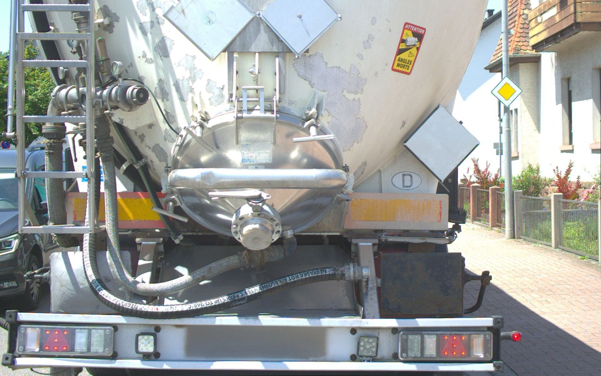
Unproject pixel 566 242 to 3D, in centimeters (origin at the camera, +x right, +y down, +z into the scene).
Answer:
(416, 90, 1663)

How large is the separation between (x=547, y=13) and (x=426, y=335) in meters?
23.1

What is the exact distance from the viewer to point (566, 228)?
54.6 feet

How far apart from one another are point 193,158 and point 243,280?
0.67 metres

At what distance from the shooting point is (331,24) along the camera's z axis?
4978 mm

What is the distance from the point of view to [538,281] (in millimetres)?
12965

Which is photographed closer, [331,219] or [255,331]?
[255,331]

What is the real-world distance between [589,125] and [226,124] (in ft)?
72.3

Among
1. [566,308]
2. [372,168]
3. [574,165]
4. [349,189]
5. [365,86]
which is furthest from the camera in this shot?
[574,165]

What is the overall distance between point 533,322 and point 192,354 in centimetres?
588

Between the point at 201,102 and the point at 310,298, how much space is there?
1221 mm

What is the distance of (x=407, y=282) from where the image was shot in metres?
5.35

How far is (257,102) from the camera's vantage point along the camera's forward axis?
5.05m

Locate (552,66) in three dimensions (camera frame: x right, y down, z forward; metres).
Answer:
(6.99, -3.20, 29.47)

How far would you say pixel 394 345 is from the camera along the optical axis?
508 cm

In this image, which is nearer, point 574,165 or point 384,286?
point 384,286

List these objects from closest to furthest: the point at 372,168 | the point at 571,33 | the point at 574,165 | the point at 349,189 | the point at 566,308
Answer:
the point at 349,189, the point at 372,168, the point at 566,308, the point at 571,33, the point at 574,165

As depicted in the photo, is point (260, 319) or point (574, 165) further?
point (574, 165)

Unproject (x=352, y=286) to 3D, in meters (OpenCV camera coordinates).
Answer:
(0.27, 0.50, 5.24)

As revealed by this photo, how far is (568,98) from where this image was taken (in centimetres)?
2780

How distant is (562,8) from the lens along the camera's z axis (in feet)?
82.9

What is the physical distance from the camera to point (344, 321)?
5341 millimetres

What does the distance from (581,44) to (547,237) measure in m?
8.84
